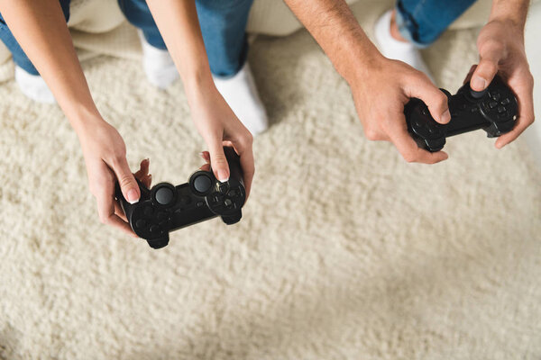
1. How long is the black game controller at [186, 202], measured along its longest visible side (centimeters)?
close to 15.0 centimeters
2. Does the black game controller at [186, 202] or the white sock at [243, 99] sit farther from the camera?
The white sock, by depth.
